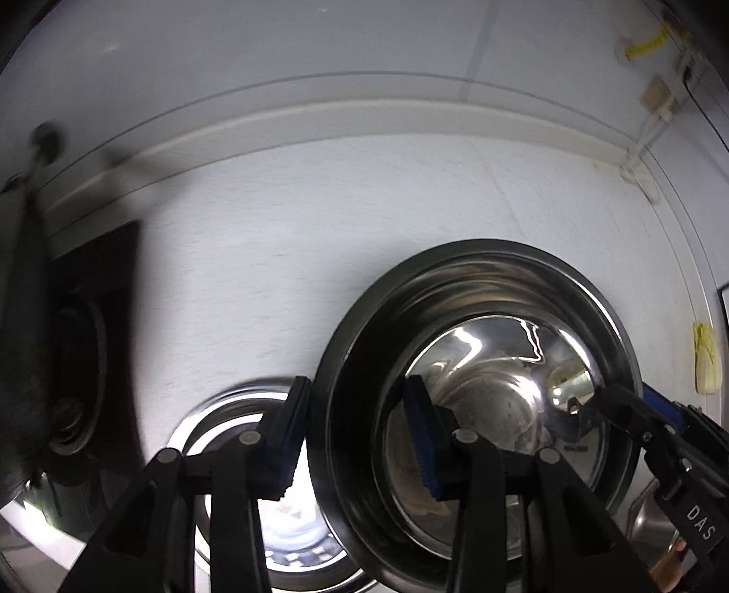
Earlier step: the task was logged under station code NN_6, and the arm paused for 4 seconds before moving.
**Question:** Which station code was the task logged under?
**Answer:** The task was logged under station code NN_6.

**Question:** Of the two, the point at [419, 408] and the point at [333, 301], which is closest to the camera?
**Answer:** the point at [419, 408]

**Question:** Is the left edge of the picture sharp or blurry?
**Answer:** Blurry

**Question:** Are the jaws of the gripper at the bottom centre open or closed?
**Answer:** Open, with a gap between them

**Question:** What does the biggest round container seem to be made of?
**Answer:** Shiny metal, likely stainless steel

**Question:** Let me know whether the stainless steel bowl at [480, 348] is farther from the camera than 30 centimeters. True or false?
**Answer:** false

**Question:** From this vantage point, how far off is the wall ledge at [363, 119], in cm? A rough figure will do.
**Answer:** about 31 centimeters

